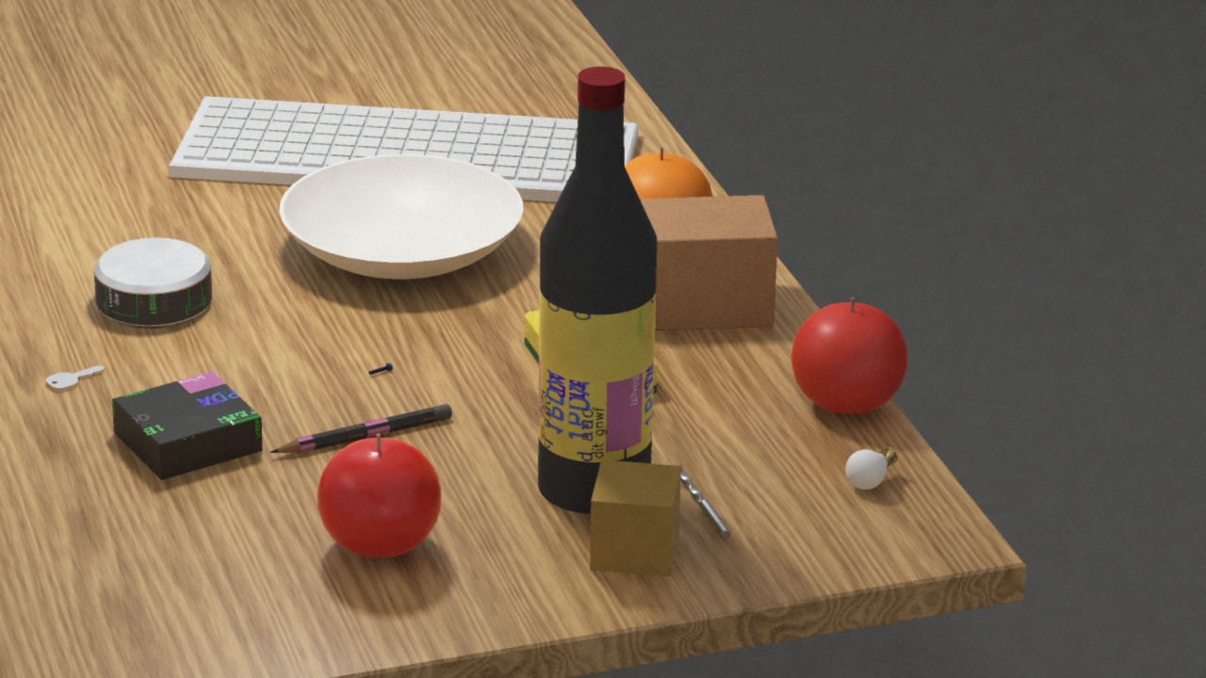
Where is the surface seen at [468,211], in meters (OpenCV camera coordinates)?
(-0.103, -0.098, 2.678)

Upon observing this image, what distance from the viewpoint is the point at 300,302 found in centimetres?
256.9

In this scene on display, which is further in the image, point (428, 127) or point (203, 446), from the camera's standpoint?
point (428, 127)

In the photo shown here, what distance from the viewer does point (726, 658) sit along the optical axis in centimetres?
346.8

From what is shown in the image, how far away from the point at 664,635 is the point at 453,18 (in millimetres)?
973

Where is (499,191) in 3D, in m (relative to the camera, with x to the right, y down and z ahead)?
(-0.079, -0.113, 2.668)

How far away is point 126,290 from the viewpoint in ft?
8.249

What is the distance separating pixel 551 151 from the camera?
276.5 cm

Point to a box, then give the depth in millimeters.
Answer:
[713,262], 2517 millimeters

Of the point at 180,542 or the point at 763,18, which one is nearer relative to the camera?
the point at 180,542

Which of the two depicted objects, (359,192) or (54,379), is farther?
(359,192)

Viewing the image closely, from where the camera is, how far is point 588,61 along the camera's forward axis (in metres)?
2.962

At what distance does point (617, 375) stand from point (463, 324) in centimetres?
30.2

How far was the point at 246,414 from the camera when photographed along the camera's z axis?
2.366 m

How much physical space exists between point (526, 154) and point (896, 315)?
1418mm

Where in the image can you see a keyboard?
[360,132]

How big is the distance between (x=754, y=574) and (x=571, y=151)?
616mm

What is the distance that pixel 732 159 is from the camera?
4.481 meters

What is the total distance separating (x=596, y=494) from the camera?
2.234m
